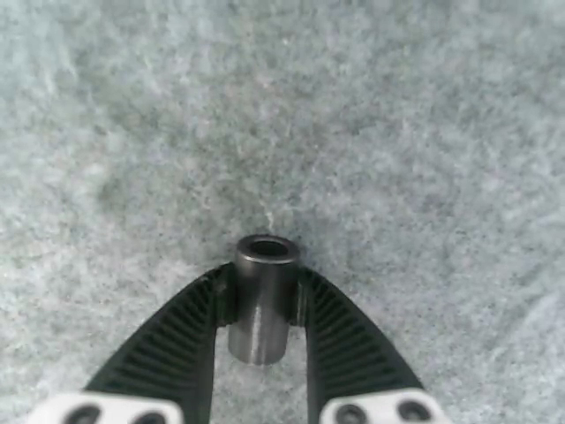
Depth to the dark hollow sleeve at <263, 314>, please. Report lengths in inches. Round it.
~4 inches.

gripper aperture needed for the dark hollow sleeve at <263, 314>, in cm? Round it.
~2 centimeters.

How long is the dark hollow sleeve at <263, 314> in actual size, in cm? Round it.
~4 centimeters.

